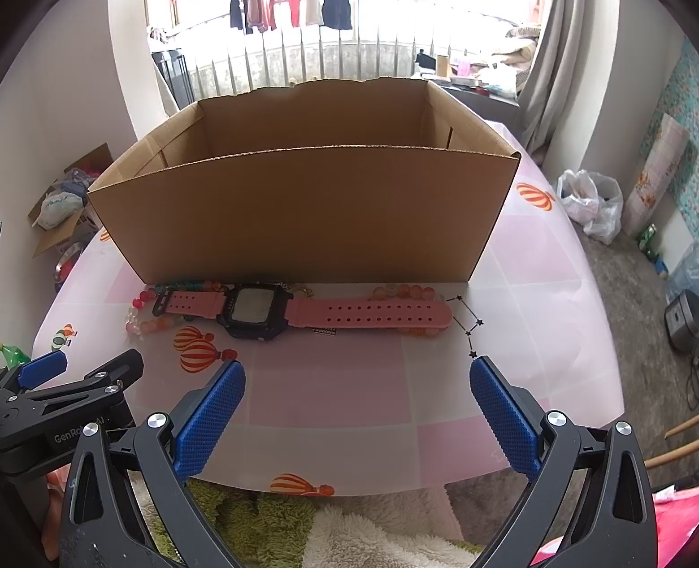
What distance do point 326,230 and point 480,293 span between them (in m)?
0.122

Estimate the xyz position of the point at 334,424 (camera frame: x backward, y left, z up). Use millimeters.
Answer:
(-140, 9, -78)

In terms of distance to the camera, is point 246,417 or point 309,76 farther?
point 309,76

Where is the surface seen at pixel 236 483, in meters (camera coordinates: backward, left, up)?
(-0.116, 0.066, -0.113)

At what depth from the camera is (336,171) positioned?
122 mm

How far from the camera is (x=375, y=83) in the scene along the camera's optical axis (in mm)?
238

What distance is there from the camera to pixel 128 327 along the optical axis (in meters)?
0.179

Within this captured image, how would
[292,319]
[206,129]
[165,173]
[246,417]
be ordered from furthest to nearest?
1. [206,129]
2. [292,319]
3. [246,417]
4. [165,173]

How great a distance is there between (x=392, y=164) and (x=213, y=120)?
0.286 meters

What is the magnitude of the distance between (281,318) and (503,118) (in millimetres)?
1305

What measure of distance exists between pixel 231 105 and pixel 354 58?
152.8 cm

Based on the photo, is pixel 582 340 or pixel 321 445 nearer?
pixel 321 445

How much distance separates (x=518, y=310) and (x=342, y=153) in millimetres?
166

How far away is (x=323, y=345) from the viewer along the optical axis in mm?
170

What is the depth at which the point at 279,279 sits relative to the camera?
195 millimetres

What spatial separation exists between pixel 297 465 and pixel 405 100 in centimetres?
33.8

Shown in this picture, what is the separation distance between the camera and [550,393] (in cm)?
13.7

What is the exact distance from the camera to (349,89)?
0.807 feet

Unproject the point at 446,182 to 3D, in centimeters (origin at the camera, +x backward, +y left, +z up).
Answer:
(-12.4, -4.8, 5.0)

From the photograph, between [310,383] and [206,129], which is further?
[206,129]

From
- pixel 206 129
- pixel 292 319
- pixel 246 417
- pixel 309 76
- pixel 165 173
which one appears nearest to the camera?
pixel 165 173

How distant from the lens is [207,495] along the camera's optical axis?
0.108 meters

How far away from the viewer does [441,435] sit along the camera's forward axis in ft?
0.433
